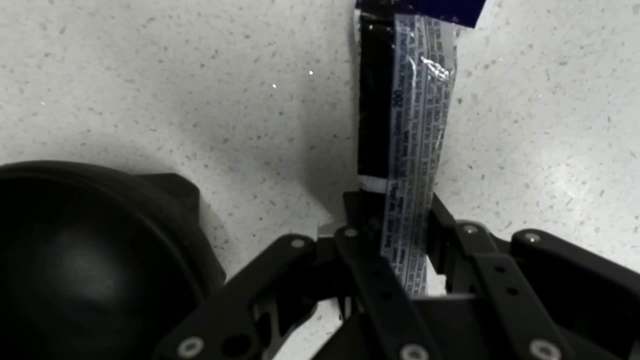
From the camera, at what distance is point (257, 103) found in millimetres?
173

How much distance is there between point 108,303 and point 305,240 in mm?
141

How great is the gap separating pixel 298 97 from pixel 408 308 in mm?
114

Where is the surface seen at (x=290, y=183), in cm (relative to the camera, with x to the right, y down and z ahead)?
(-1.7, 0.4, 18.3)

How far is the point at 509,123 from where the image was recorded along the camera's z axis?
0.16m

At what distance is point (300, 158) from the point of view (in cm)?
17.8

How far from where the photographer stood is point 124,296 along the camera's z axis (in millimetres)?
197

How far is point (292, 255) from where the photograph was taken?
4.49 inches

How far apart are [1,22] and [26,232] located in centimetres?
10.3

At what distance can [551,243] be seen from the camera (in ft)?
0.38

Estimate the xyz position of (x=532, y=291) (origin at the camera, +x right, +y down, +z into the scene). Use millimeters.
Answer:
(50, 28, 87)

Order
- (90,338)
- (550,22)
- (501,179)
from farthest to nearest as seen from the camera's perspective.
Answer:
(90,338) > (501,179) > (550,22)

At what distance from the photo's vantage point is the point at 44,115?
189 millimetres

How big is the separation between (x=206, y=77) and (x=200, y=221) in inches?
2.95

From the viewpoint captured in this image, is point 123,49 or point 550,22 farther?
point 123,49

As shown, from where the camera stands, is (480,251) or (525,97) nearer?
(480,251)

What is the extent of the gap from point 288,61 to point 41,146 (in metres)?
0.14

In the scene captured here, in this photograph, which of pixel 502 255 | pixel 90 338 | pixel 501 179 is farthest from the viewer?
pixel 90 338

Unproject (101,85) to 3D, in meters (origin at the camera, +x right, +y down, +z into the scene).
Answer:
(-0.110, -0.044, 0.180)

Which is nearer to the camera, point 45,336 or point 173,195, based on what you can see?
point 173,195

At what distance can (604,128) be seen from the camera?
0.16 meters

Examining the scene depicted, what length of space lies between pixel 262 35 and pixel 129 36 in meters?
0.06

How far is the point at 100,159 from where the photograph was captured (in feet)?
0.63
